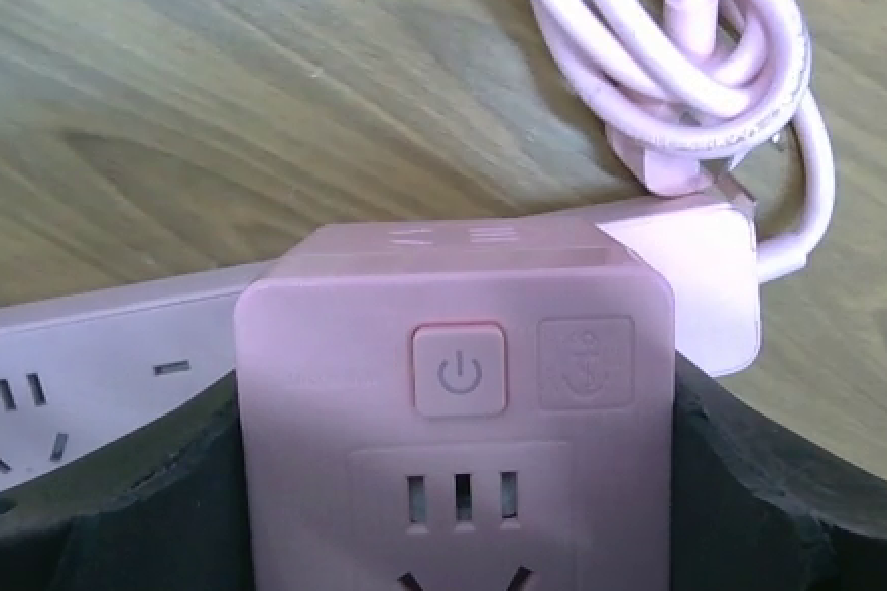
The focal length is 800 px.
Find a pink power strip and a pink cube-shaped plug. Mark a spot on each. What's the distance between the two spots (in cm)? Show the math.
Pink power strip: pixel (31, 400), depth ≈ 17.0 cm
Pink cube-shaped plug: pixel (454, 450), depth ≈ 10.5 cm
Offset across the image ≈ 9.5 cm
Depth offset = 17.0 - 10.5 = 6.5 cm
Straight-line distance = √(offset across the image² + depth offset²) = √(9.5² + 6.5²) = 11.5 cm
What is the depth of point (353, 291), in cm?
10.2
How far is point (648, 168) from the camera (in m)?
0.184
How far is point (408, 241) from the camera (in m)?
0.139
